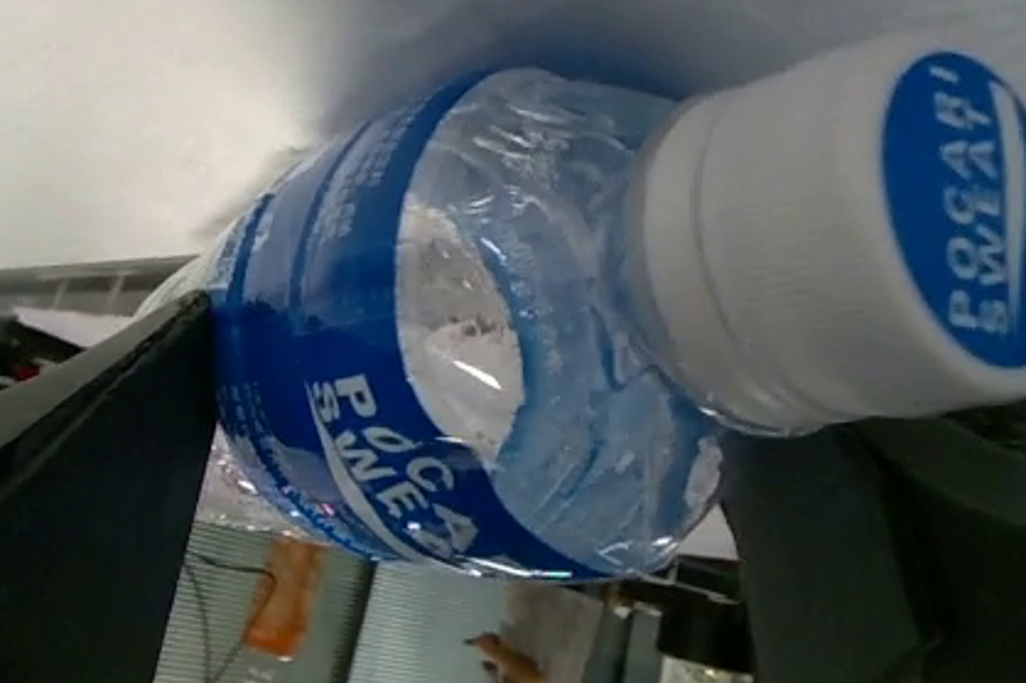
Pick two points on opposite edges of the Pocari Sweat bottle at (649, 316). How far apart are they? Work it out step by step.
Physical size ≈ 4.9 cm
Endpoints: (535, 70), (719, 464)
Size in the image = √((719 − 535)² + (464 − 70)²) = 435 px
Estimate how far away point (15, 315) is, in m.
0.441
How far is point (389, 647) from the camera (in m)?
2.688
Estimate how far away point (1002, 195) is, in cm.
7.1
